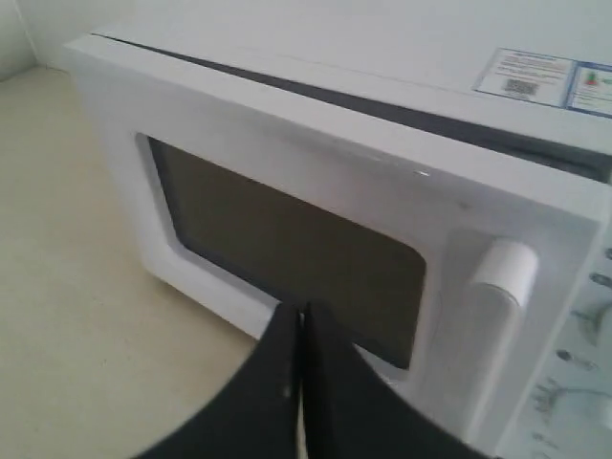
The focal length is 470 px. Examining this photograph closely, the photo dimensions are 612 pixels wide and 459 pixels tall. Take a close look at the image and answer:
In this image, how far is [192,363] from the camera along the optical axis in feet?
1.409

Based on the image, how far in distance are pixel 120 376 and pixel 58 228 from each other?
0.247m

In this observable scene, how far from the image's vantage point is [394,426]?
0.216 feet

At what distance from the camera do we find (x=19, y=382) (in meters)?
0.417

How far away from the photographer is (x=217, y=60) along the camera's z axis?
30.7 centimetres

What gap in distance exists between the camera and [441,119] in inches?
9.67

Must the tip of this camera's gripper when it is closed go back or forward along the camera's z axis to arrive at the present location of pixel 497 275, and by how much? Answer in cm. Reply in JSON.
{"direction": "forward", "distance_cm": 7.3}

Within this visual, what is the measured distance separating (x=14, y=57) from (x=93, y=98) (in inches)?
30.41

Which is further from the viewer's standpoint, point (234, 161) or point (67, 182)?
point (67, 182)

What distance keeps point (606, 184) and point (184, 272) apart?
0.340 metres

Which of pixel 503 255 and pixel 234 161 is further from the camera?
pixel 234 161

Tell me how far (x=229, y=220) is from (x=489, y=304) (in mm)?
210

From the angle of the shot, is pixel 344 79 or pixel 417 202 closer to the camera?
pixel 417 202

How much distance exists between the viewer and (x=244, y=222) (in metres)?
0.345

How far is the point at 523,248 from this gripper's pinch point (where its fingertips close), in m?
0.124

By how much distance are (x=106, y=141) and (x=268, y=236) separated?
0.498 ft

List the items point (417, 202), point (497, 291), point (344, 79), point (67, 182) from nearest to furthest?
1. point (497, 291)
2. point (417, 202)
3. point (344, 79)
4. point (67, 182)

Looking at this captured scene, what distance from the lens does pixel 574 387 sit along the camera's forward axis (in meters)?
0.261

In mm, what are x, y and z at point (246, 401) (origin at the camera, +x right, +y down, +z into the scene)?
(-9, 30, 73)

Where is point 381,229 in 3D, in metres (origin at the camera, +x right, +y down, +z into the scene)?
(0.041, 0.011, 0.255)

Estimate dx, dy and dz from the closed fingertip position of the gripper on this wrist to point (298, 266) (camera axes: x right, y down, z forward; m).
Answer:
(-0.004, 0.009, 0.215)

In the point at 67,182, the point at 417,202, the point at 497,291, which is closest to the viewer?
the point at 497,291

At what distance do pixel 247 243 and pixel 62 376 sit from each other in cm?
21.8

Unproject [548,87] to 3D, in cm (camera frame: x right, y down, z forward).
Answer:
(13.6, -6.8, 26.5)

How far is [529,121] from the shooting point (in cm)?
23.7

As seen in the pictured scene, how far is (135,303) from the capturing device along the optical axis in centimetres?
48.3

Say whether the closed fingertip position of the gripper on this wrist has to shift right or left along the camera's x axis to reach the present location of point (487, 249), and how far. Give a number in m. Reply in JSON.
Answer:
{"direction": "right", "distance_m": 0.083}
